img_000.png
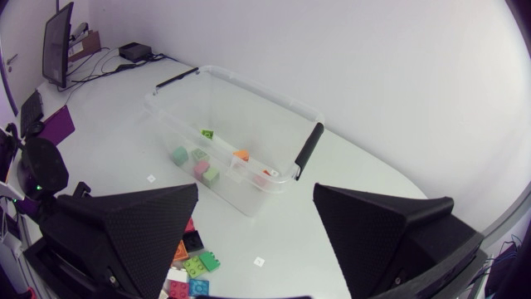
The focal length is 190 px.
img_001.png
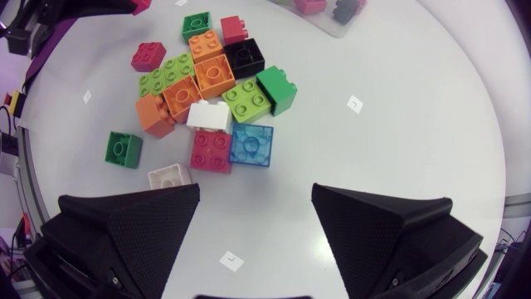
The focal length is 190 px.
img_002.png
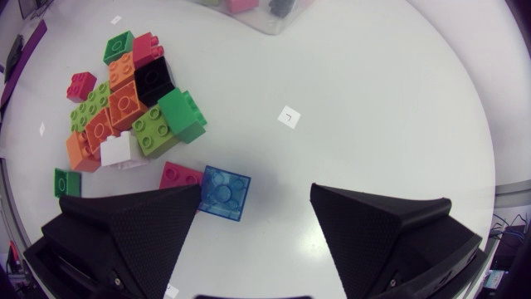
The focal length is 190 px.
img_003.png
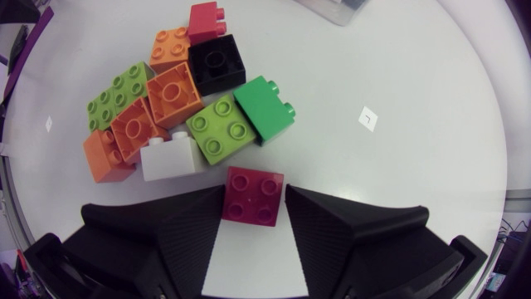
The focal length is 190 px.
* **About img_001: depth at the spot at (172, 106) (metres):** 0.155
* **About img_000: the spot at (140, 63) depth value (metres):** 0.737
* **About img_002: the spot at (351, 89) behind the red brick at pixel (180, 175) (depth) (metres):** 0.044
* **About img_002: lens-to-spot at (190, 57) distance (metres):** 0.164
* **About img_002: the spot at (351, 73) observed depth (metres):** 0.174
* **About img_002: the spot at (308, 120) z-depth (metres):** 0.159
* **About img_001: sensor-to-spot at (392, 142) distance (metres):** 0.168
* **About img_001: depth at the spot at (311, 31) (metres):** 0.198
